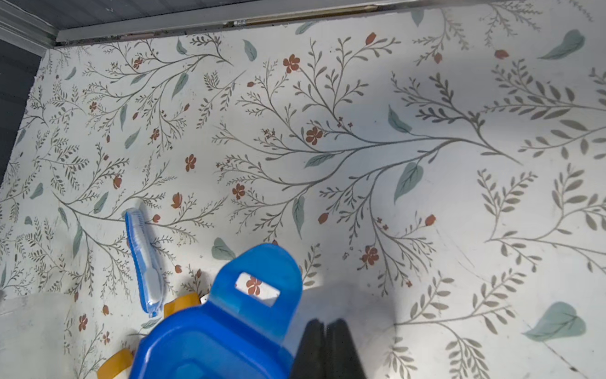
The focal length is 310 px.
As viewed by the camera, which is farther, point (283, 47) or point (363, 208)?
point (283, 47)

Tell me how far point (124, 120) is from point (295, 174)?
261mm

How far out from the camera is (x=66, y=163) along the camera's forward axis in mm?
452

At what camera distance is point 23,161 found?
50.8 centimetres

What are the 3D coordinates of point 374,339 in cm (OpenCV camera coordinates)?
(5.2, 10.0, 22.8)

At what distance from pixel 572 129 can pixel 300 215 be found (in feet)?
0.67

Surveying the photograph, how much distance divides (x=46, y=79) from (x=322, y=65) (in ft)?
1.61

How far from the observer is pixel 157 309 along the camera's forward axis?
0.33 m

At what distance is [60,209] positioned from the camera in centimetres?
44.1

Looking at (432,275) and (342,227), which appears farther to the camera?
(342,227)

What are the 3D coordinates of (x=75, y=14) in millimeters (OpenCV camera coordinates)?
(-361, -263, 509)

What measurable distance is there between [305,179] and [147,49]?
289 millimetres

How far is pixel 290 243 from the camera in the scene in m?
0.27

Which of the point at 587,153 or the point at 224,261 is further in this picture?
the point at 224,261

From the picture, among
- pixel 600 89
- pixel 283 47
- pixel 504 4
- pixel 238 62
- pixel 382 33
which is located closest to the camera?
pixel 600 89

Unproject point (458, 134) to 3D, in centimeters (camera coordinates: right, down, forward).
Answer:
(11.5, -3.8, 21.5)

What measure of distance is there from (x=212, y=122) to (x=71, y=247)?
24.4 centimetres

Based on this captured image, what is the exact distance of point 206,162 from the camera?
0.33 metres

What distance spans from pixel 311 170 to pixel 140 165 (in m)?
0.23

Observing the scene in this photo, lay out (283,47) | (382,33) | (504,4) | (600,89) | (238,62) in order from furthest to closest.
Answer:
(238,62) → (283,47) → (382,33) → (504,4) → (600,89)

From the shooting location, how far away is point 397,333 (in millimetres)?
221

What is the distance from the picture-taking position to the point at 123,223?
0.38 meters

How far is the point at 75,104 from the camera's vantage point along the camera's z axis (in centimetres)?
46.5
